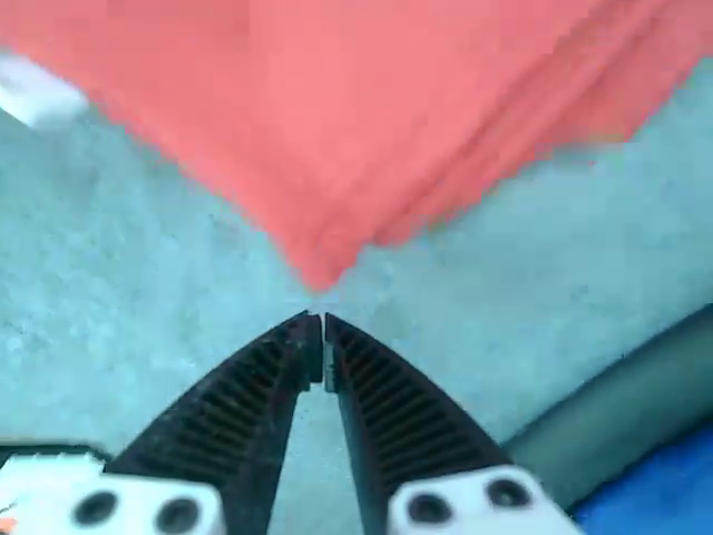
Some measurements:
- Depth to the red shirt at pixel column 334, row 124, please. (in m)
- 0.145 metres
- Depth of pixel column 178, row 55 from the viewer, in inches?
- 5.5 inches
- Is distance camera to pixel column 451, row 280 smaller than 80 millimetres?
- no
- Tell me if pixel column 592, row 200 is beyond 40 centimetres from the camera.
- no
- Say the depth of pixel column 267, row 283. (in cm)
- 17.9 centimetres
